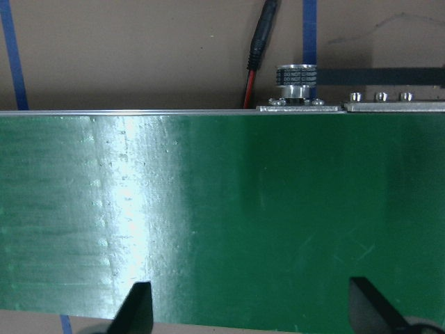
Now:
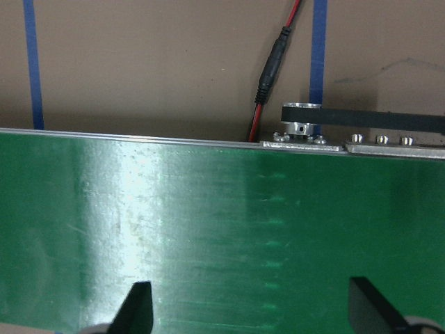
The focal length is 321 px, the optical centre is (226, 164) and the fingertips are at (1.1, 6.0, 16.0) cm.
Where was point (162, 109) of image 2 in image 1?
[151, 82]
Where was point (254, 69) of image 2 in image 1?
[245, 34]
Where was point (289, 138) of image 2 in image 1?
[286, 102]
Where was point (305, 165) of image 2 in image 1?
[304, 128]
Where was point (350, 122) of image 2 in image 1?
[347, 81]
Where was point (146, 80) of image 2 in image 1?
[132, 52]
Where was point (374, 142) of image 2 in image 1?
[373, 100]
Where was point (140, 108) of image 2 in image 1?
[127, 82]
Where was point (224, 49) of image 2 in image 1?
[212, 14]
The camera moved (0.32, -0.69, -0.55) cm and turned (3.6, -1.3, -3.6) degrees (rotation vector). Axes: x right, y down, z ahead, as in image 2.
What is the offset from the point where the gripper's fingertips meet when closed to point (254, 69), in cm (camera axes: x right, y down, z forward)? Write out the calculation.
In image 1: (245, 34)
Lens distortion: small
Without the rotation = (245, 34) rotated by (-3.6, 1.3, 3.6) degrees = (259, 58)
Shift in y = 58 - 69 = -11 px
Pixels from centre = 58 - 164 = -106 px
Depth = (focal length * move down - pixels from centre * move ahead) / shift = (321 * (-0.69) - (-106) * (-0.55)) / (-11) = (-221.49 - 58.3) / (-11) = -279.79 / (-11) = 25.4 cm
Right of the camera = (x - centre x) * depth / focal length = (254 - 226) * 25.4 / 321 = 2.2 cm
Down from the camera = (y - centre y) * depth / focal length = (69 - 164) * 25.4 / 321 = -7.5 cm
From the fingertips = (right, down, depth) - fingertips = (2.2, -7.5, 25.4) - (1.1, 6.0, 16.0) = (1.1, -13.5, 9.4) cm
If I closed now, would that point be between the fingertips? no
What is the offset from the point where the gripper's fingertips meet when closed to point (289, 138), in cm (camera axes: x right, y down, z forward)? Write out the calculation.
In image 1: (286, 102)
Lens distortion: small
Without the rotation = (286, 102) rotated by (-3.6, 1.3, 3.6) degrees = (296, 127)
Shift in y = 127 - 138 = -11 px
Pixels from centre = 127 - 164 = -37 px
Depth = (focal length * move down - pixels from centre * move ahead) / shift = (321 * (-0.69) - (-37) * (-0.55)) / (-11) = (-221.49 - 20.35) / (-11) = -241.84 / (-11) = 22.0 cm
Right of the camera = (x - centre x) * depth / focal length = (289 - 226) * 22.0 / 321 = 4.3 cm
Down from the camera = (y - centre y) * depth / focal length = (138 - 164) * 22.0 / 321 = -1.8 cm
From the fingertips = (right, down, depth) - fingertips = (4.3, -1.8, 22.0) - (1.1, 6.0, 16.0) = (3.2, -7.8, 6.0) cm
If I closed now, would that point be between the fingertips? no
